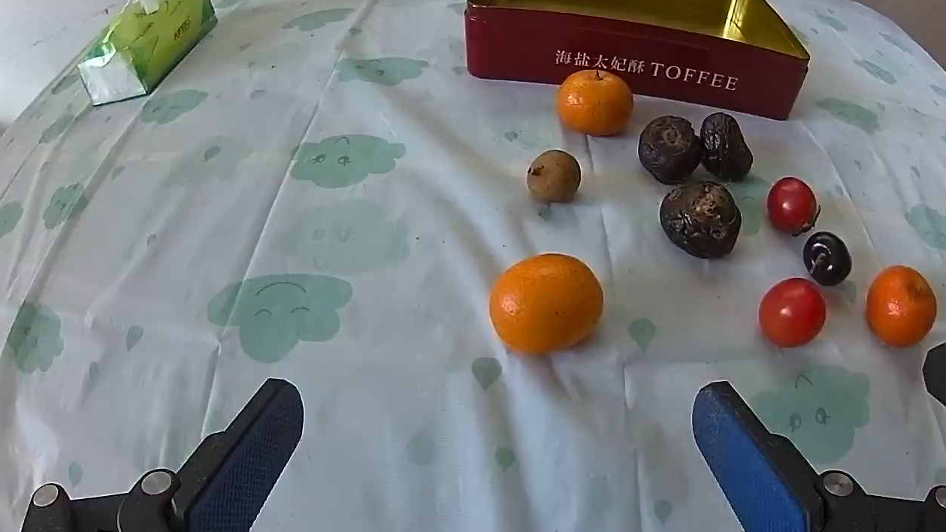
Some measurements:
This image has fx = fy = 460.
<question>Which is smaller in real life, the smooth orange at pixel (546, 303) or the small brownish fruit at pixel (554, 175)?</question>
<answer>small brownish fruit</answer>
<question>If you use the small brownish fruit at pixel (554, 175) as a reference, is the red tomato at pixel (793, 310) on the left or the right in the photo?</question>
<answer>right</answer>
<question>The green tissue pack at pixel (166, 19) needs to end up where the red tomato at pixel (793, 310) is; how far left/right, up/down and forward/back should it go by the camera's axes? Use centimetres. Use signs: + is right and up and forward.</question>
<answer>[+42.9, -24.0, -15.4]</answer>
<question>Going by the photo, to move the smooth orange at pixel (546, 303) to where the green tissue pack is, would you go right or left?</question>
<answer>left</answer>
